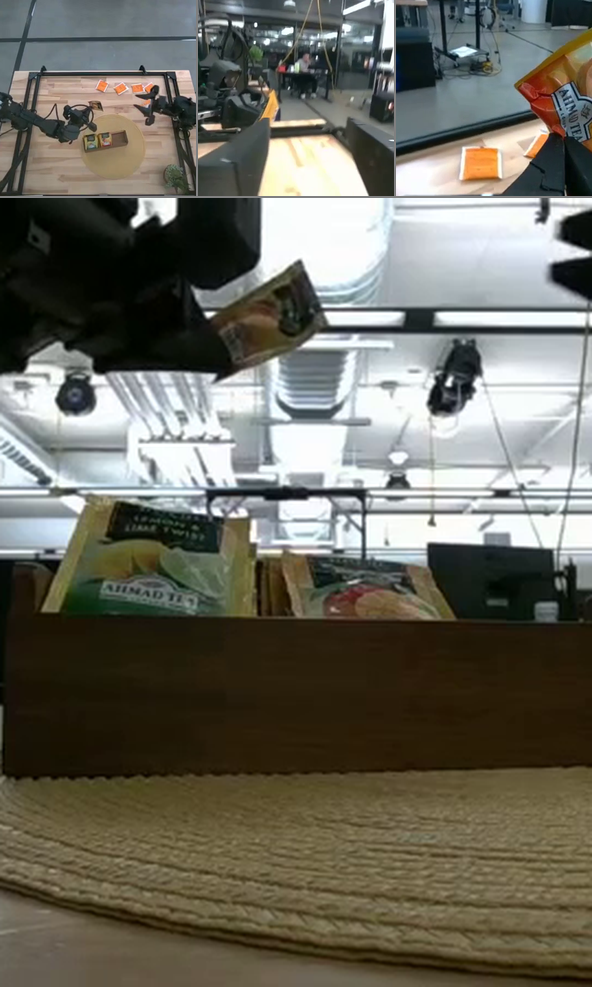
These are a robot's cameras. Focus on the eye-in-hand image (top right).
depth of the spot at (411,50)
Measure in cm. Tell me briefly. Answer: Somewhere near 273 cm.
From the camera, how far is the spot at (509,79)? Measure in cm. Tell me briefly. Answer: I'd estimate 323 cm.
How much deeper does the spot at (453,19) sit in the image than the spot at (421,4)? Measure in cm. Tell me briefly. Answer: 220 cm more distance.
